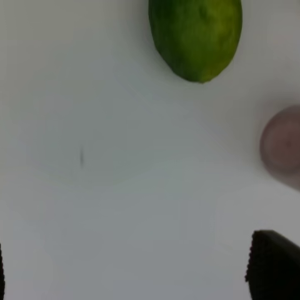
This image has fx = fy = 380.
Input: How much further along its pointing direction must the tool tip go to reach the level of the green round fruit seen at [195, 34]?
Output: ~14.6 cm
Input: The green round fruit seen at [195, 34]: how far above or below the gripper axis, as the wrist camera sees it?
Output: 5.0 cm up
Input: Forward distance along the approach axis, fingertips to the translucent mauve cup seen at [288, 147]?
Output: ~14.3 cm
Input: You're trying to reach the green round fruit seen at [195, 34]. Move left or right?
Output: Right
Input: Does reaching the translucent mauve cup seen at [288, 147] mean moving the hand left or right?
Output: Right
